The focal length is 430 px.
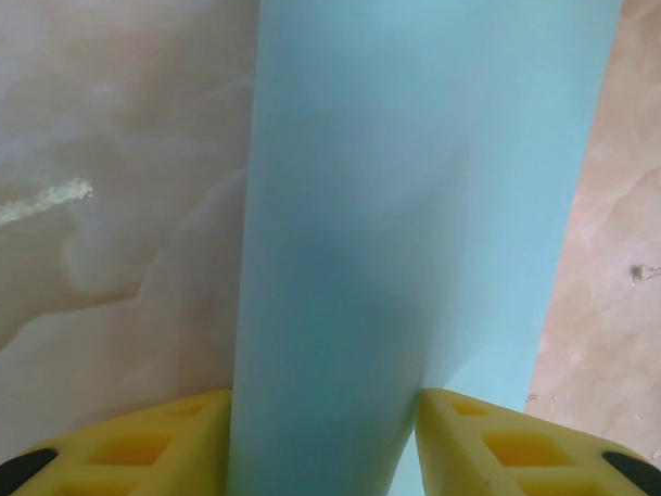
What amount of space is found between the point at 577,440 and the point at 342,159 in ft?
0.19

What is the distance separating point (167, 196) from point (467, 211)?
0.06 meters

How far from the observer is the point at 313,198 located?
7.2 centimetres

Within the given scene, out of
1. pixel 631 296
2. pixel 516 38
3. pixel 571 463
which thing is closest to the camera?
pixel 571 463

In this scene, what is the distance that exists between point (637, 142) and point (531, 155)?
1.58 inches

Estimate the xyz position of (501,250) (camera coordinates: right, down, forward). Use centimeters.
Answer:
(3.9, 0.0, 9.7)

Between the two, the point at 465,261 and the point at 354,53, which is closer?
the point at 354,53

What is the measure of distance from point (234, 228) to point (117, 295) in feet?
0.08

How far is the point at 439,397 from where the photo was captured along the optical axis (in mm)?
83

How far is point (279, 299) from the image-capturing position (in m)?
0.07

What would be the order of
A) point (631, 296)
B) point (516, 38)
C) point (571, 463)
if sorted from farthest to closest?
1. point (631, 296)
2. point (516, 38)
3. point (571, 463)

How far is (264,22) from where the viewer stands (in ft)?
0.24

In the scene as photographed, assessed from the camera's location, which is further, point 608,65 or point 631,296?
point 631,296

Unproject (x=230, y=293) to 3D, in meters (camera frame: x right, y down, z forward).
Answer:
(-0.020, 0.009, 0.085)

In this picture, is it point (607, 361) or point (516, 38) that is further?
point (607, 361)

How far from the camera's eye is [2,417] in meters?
0.08

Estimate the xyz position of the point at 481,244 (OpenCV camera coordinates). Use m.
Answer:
(0.033, -0.001, 0.093)

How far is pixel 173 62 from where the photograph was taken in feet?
0.23

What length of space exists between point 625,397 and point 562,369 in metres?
0.03

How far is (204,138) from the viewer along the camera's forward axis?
76mm

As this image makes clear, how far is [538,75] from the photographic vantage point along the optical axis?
90mm

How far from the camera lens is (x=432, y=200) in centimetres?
8.3
